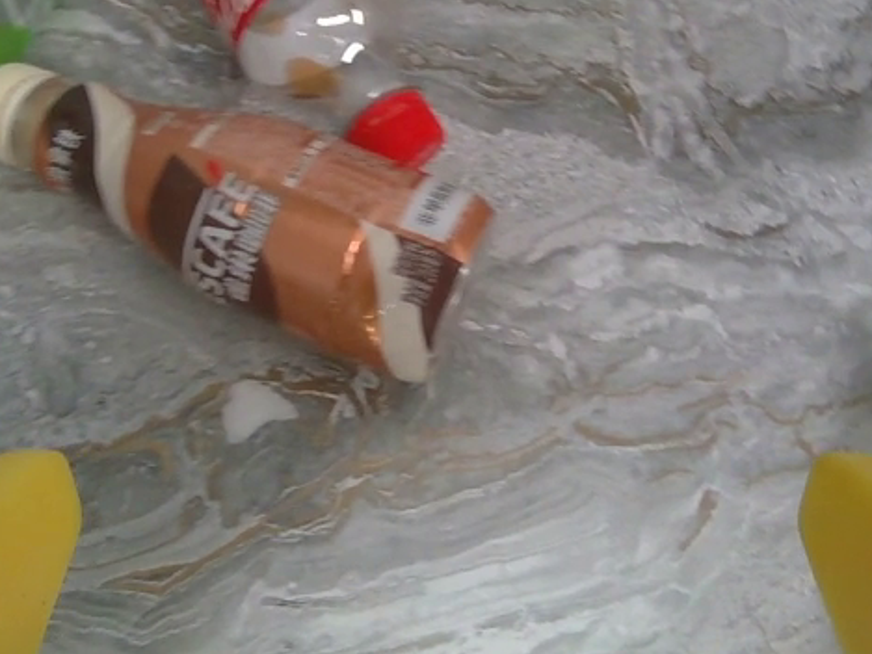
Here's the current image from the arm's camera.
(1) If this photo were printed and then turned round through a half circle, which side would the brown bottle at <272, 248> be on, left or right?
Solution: right
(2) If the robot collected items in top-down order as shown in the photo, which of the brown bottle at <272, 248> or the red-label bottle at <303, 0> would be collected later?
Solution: the brown bottle
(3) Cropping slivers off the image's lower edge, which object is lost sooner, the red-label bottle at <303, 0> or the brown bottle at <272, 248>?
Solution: the brown bottle
